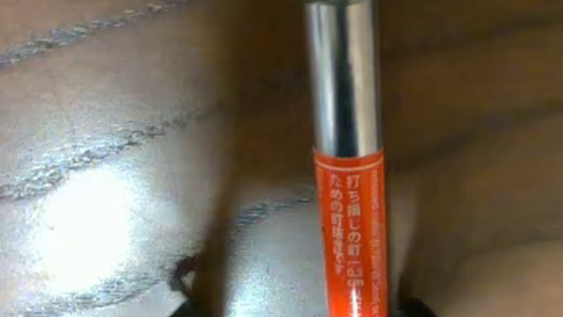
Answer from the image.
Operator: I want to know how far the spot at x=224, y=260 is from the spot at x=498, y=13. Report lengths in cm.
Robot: Roughly 5.9 cm in a straight line.
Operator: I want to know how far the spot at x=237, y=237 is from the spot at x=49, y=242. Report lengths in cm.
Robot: Roughly 3.2 cm in a straight line.
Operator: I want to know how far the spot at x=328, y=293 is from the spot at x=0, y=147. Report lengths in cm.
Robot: Roughly 5.7 cm in a straight line.
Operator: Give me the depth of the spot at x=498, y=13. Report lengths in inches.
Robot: Its depth is about 3.0 in.
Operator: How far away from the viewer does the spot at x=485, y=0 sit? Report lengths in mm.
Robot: Somewhere near 75 mm.
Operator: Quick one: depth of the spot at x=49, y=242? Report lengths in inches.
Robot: 3.6 in or so.
